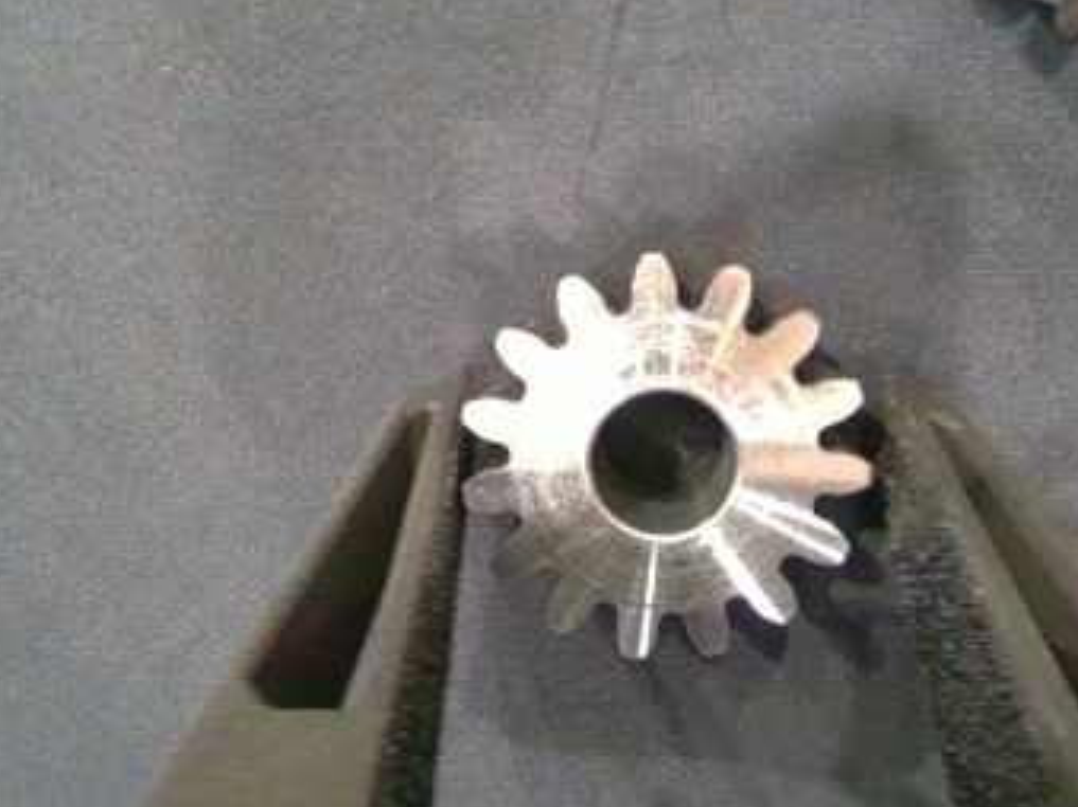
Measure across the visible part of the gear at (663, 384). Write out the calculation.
True size ≈ 3.6 cm
Opposite edges: (658, 255), (672, 610)
Size in the image = √((672 − 658)² + (610 − 255)²) = 355 px
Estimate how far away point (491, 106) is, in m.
0.129
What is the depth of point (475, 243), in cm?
13.1
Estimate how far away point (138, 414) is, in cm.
13.7
